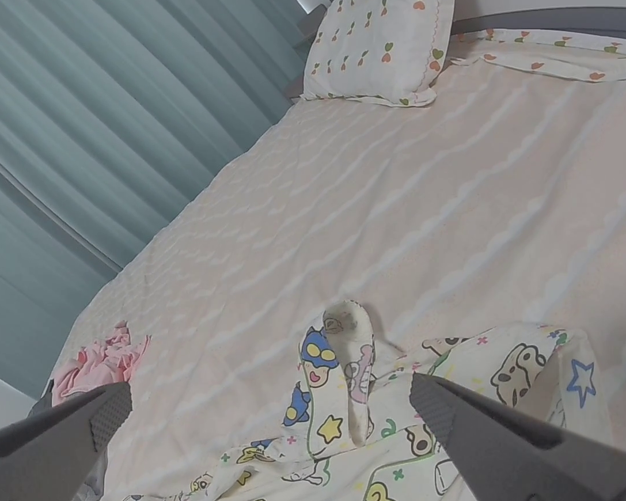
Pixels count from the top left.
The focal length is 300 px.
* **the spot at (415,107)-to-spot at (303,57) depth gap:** 85.1 cm
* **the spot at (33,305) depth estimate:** 137.9 cm
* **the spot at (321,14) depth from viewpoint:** 103.8 cm
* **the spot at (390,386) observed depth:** 22.4 cm
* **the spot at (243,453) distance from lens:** 24.0 cm
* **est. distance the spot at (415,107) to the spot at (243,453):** 58.9 cm
